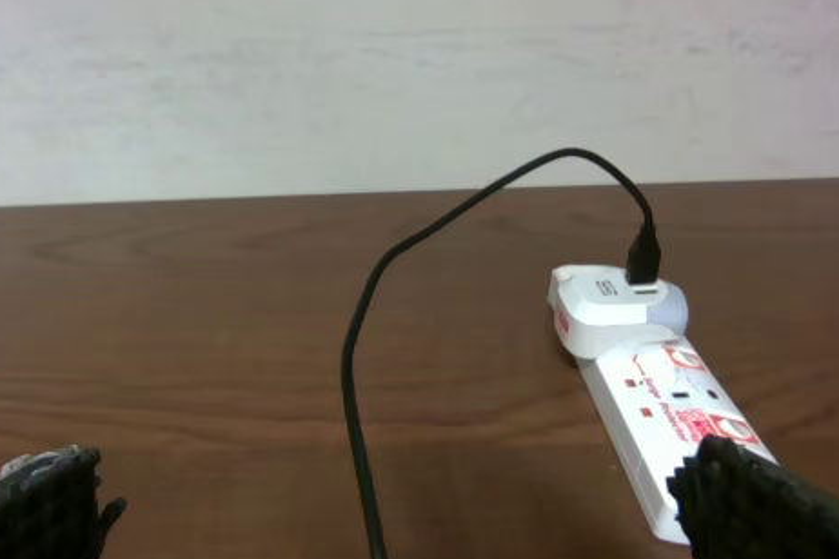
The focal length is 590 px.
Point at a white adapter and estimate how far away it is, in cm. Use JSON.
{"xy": [663, 403], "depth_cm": 29.7}
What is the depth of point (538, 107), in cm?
56.8
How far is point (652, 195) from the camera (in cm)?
56.6
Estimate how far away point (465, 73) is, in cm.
55.3
